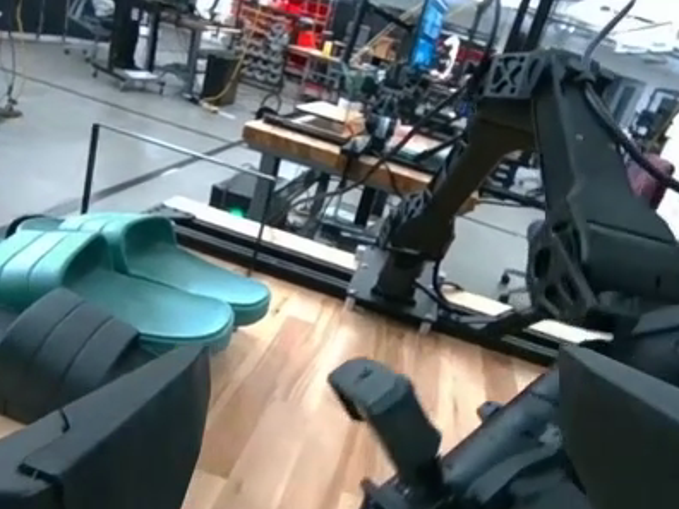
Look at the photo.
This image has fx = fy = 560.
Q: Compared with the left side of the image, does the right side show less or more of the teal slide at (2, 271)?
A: less
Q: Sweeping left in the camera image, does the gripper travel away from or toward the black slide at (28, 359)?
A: toward
